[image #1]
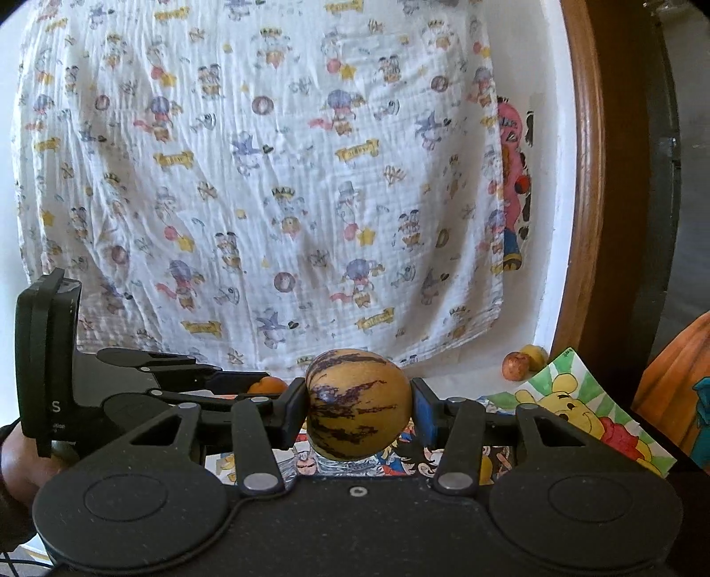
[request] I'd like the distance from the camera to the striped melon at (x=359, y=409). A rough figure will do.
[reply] 12 centimeters.
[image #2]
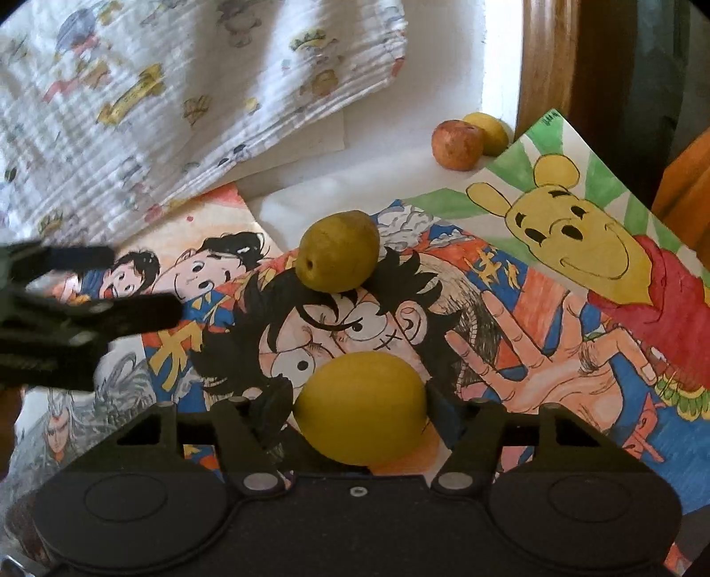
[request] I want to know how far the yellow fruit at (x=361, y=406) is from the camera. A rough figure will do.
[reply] 12 centimeters.
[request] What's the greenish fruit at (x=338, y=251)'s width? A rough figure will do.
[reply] 6 centimeters.
